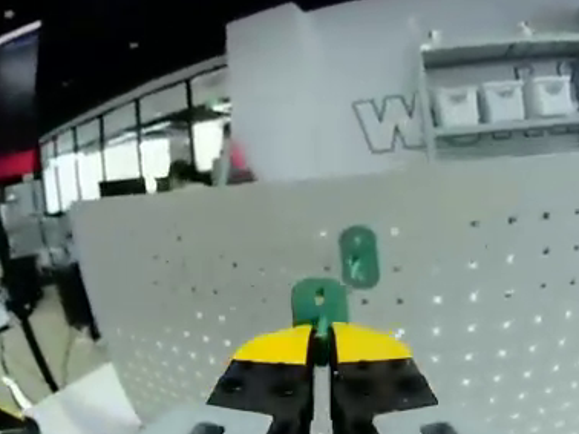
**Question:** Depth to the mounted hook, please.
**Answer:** 0.214 m

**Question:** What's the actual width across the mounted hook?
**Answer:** 0.026 m

